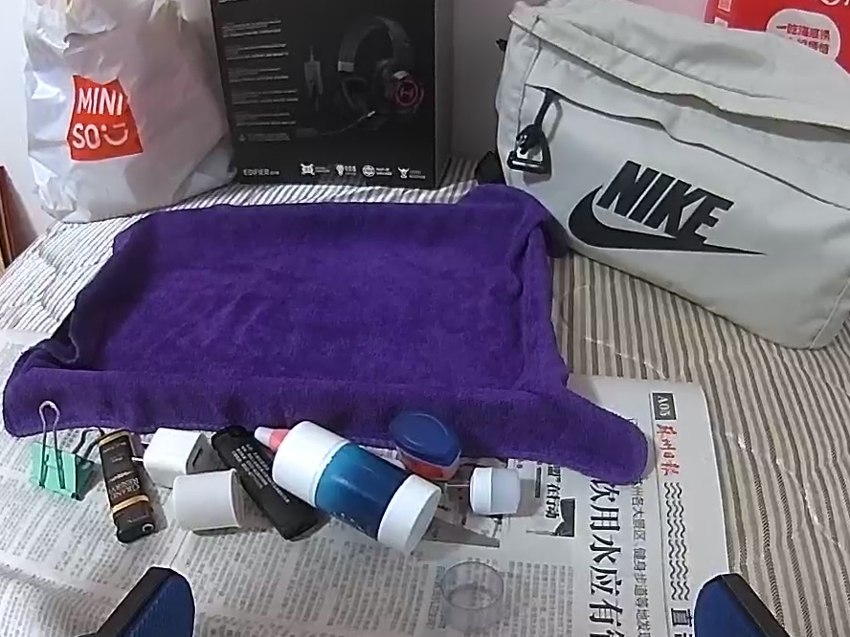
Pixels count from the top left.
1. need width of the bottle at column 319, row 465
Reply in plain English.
3.3 cm or so.
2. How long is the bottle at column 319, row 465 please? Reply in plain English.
Approximately 8.0 cm.
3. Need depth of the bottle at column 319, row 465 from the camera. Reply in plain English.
Roughly 26.4 cm.
